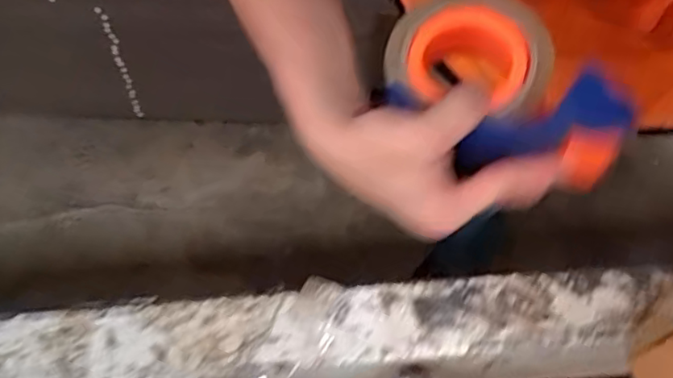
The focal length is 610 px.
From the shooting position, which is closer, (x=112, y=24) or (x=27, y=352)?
(x=27, y=352)

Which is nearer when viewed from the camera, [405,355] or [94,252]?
[405,355]

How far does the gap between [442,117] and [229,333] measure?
0.587 feet

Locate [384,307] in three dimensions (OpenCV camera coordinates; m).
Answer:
(0.029, 0.072, 0.380)

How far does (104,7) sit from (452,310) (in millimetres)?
913

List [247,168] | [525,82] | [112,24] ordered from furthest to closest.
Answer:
[247,168]
[112,24]
[525,82]

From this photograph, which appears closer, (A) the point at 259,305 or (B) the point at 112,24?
(A) the point at 259,305

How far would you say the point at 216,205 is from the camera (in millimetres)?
1357

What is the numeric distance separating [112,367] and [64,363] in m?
0.027

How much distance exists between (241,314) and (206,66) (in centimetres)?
98.6

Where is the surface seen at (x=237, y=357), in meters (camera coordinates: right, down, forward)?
(-0.057, 0.097, 0.362)

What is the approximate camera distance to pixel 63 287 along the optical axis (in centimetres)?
118.0

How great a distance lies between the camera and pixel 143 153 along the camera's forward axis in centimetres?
138.6

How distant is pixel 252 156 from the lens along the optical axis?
4.620 feet

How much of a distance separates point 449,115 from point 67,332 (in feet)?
0.838

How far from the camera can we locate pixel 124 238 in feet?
4.246

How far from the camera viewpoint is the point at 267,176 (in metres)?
1.397

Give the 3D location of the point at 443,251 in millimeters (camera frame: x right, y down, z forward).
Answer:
(214, 124, 1219)

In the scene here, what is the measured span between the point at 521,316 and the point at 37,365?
0.935ft

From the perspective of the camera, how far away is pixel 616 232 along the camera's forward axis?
4.140 feet

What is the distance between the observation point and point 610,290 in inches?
15.12

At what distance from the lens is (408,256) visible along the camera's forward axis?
1202 mm

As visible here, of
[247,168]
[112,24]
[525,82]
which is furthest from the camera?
[247,168]
